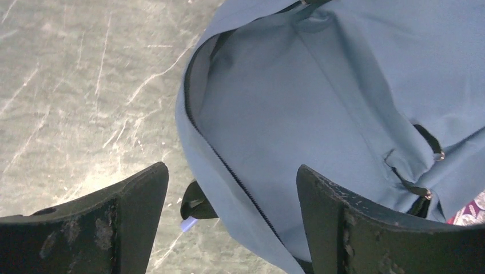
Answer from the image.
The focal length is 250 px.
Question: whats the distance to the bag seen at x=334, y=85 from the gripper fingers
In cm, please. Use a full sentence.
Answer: Measured from the fingertips, the bag seen at x=334, y=85 is 19.7 cm away.

